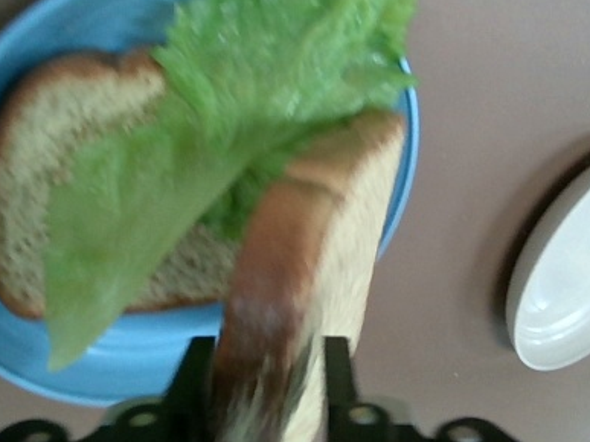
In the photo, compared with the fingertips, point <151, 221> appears higher.
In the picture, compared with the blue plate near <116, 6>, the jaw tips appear lower.
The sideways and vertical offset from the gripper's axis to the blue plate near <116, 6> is 5.4 centimeters to the left and 10.6 centimeters up.
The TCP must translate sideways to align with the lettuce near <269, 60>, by 0.3 centimeters to the left.
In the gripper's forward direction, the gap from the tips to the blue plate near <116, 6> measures 4.4 centimeters.
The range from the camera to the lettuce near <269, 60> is 21.3 centimeters.
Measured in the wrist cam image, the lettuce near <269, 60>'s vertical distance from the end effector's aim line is 8.9 centimeters up.
